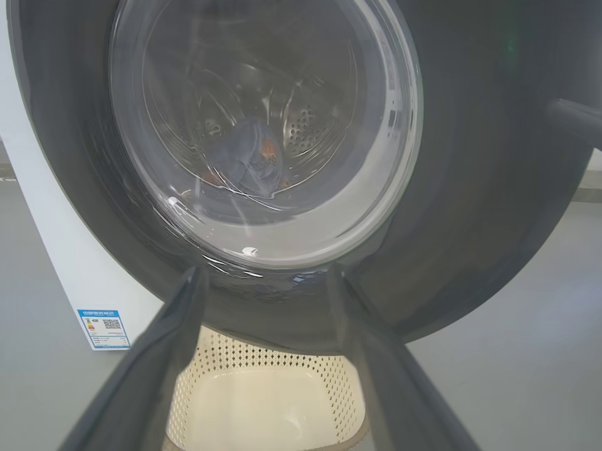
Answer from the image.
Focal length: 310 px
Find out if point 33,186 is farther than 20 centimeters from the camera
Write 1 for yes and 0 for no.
1

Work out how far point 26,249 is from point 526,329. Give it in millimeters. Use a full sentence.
Taking depth into account, point 26,249 and point 526,329 are 1270 millimeters apart.

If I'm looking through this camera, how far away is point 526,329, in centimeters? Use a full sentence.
Seen from the camera, point 526,329 lies at a depth of 76.5 centimeters.

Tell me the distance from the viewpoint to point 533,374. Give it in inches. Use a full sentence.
In this image, the depth of point 533,374 is roughly 25.8 inches.

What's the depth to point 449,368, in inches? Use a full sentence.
The distance from the camera to point 449,368 is 25.2 inches.

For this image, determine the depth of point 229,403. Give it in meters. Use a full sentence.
Point 229,403 lies at roughly 0.524 meters from the camera.

